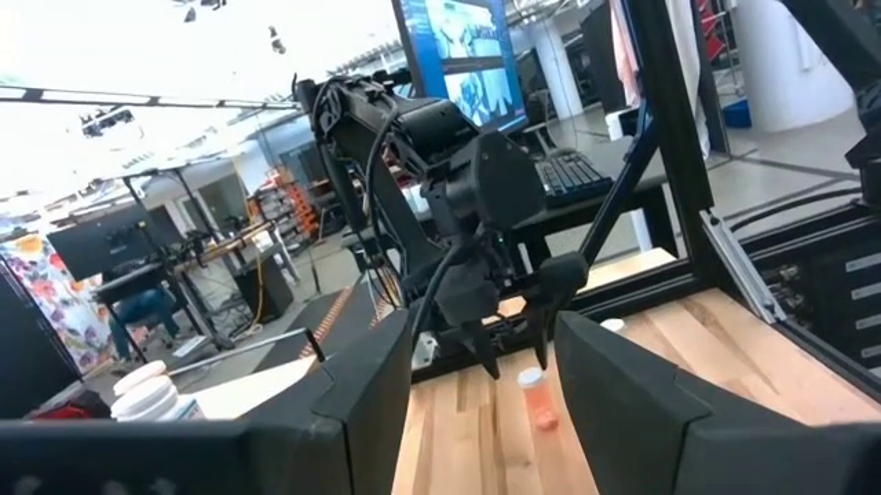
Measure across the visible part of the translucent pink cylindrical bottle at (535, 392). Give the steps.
Real span ≈ 6.7 cm
Opposite edges: (527, 368), (549, 429)
Span in the image = √((549 − 527)² + (429 − 368)²) = 65 px
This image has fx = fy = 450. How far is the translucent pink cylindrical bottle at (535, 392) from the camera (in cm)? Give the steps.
Distance = focal length × real span / span in the image = 450 × 6.7 / 65 = 46.4 cm
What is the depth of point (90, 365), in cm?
418.2
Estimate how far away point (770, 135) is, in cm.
373.0
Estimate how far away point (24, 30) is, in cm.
299.9
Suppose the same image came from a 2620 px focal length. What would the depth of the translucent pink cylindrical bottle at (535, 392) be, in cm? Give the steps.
Distance = focal length × real span / span in the image = 2620 × 6.7 / 65 = 270.1 cm
